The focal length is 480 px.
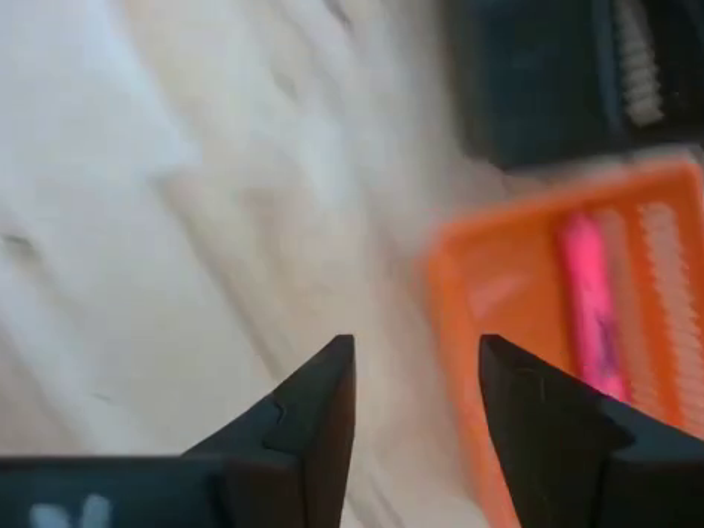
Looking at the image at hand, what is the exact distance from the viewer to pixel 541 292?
0.23m

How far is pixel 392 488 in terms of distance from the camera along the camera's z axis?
8.53 inches

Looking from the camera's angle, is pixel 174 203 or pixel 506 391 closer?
pixel 506 391

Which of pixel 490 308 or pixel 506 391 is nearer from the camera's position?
pixel 506 391

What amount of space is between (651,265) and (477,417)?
0.10 m

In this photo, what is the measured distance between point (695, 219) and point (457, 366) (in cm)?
11.2

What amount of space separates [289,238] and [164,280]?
52mm

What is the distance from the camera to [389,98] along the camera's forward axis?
212 millimetres

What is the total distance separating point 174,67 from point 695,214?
8.31 inches

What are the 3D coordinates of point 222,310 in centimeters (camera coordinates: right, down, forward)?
(-5.3, 1.9, 20.0)

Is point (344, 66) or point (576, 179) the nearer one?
point (344, 66)

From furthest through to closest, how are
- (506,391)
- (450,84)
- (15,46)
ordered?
(450,84) > (15,46) > (506,391)

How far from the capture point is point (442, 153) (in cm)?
21.7

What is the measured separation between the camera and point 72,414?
0.19 metres

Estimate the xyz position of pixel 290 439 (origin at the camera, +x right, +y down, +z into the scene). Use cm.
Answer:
(-0.8, 2.3, 6.2)

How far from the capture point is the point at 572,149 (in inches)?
8.69

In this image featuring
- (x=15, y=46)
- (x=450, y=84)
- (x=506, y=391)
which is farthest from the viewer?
(x=450, y=84)

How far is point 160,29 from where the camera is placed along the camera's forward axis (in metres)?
0.19

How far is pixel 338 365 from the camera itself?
8.8 cm

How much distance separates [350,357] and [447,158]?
0.482 feet

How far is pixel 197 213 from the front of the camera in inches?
7.76

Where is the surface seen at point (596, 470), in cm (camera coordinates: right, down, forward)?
(3.1, 2.6, 5.9)

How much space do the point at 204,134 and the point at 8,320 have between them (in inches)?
4.01
